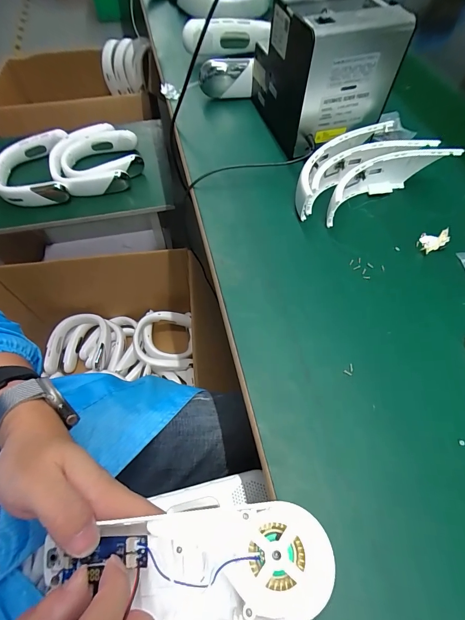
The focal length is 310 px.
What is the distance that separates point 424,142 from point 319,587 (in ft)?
1.586

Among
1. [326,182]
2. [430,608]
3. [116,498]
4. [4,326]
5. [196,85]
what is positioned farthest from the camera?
[196,85]

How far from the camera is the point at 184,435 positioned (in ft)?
1.343

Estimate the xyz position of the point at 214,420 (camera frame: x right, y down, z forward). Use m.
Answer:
(-0.025, 0.154, 0.428)

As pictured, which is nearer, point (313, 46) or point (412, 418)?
point (412, 418)

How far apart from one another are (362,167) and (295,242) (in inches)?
4.78

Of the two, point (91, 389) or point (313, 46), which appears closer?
point (313, 46)

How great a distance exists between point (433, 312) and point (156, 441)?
1.174 feet

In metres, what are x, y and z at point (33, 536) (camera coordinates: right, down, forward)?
(-0.201, 0.230, 0.302)

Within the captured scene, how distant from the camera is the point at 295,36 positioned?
1.274 ft

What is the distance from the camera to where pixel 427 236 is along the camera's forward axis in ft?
1.268

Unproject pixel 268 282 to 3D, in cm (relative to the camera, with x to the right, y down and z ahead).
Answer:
(4.2, -3.1, 36.7)

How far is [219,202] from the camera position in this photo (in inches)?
17.06

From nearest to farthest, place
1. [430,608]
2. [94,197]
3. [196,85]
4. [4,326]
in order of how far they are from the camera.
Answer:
[430,608] → [4,326] → [196,85] → [94,197]

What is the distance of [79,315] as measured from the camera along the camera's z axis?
3.495ft

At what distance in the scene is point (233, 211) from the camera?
1.388ft

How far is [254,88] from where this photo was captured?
540 mm

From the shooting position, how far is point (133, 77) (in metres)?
1.425

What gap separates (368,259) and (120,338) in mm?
925

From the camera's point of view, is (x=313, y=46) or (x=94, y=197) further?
(x=94, y=197)

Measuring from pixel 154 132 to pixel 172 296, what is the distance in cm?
51.0

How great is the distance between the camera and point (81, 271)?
3.458 ft

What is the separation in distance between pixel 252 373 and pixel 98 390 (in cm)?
25.4
